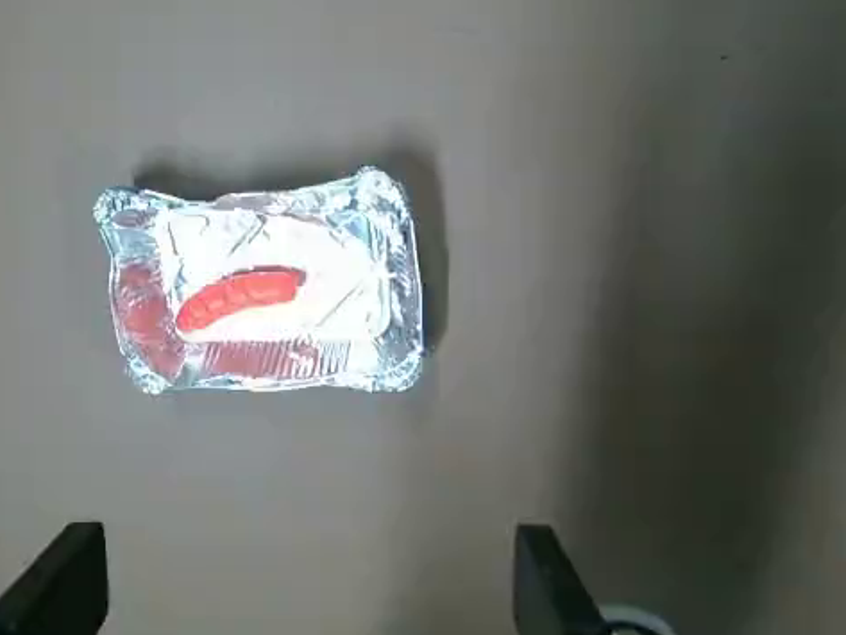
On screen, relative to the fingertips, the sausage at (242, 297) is higher.
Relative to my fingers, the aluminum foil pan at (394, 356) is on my right.
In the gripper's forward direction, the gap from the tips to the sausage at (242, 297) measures 0.37 metres.
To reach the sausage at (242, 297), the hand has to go left.
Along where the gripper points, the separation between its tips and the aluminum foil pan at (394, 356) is 0.35 metres.
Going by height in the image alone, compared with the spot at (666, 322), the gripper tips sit lower.
